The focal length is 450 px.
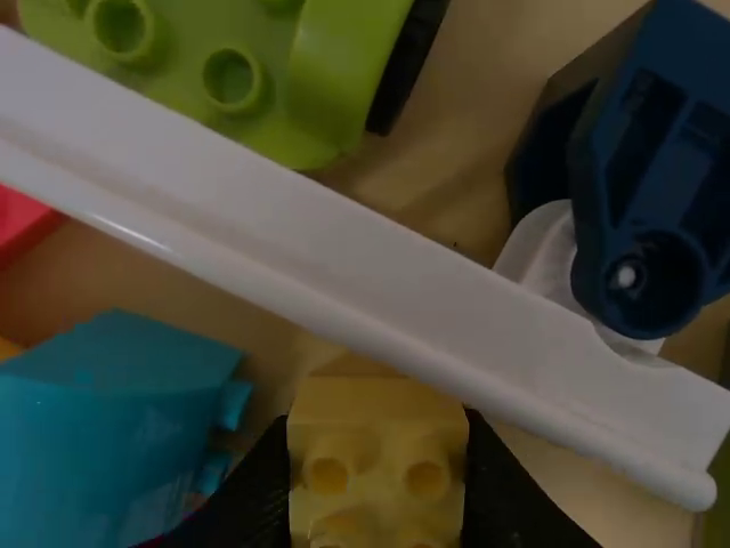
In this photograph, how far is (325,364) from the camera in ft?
0.324

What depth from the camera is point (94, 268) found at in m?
0.096

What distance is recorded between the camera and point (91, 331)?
0.083 meters

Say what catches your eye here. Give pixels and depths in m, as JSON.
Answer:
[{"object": "teal block", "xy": [110, 421], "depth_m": 0.067}, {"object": "white bar", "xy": [342, 267], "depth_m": 0.053}, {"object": "yellow block", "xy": [375, 441], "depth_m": 0.073}]

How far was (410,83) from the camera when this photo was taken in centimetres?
6.9

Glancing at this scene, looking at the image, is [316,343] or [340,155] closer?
[340,155]

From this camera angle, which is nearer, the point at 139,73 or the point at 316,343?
the point at 139,73

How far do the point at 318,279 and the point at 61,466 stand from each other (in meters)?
0.051

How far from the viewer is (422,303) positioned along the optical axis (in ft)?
0.176

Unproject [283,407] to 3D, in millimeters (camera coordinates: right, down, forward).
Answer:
(-21, 29, 101)

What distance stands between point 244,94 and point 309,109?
0.012 meters

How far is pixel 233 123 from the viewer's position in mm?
68

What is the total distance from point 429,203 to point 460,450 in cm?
4.8

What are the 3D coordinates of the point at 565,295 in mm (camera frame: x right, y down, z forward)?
(28, 2, 64)

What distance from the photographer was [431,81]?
0.088 m

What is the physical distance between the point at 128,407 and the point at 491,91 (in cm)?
8.6

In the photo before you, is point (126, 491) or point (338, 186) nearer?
point (126, 491)

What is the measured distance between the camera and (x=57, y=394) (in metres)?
0.064
